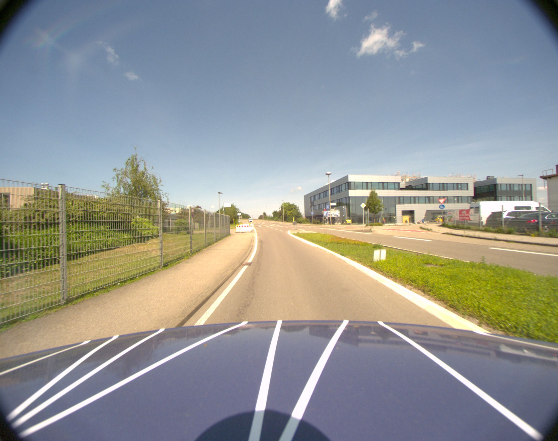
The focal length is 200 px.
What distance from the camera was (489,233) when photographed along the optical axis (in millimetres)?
14718

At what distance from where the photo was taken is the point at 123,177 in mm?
16516

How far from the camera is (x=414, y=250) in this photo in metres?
9.72

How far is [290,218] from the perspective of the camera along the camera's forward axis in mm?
69440

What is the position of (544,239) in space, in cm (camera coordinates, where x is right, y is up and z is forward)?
(1449, -94, 1072)

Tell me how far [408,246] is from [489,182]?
90.0 metres

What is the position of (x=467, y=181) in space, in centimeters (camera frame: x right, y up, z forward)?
(6202, 1355, 6486)

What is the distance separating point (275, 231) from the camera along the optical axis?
28.2m

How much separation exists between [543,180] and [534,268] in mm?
31949

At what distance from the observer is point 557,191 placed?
23.2m

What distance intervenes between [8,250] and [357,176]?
61834 mm

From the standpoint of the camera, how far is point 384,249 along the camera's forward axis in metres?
9.79

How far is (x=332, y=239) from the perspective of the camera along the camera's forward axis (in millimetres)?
14086

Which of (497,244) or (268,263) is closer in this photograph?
(268,263)

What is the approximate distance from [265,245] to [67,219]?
31.2ft

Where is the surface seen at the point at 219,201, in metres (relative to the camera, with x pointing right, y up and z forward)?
(-7.32, 2.55, 23.70)

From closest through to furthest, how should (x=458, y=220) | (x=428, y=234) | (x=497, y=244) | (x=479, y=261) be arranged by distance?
(x=479, y=261), (x=497, y=244), (x=428, y=234), (x=458, y=220)

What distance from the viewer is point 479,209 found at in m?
16.0

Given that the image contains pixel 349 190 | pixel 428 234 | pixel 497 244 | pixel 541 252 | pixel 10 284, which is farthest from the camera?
pixel 349 190

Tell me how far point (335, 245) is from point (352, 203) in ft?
162

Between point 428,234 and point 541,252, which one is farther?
point 428,234

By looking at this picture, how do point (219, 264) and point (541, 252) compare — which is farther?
point (541, 252)

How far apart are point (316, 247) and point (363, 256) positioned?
3.35m
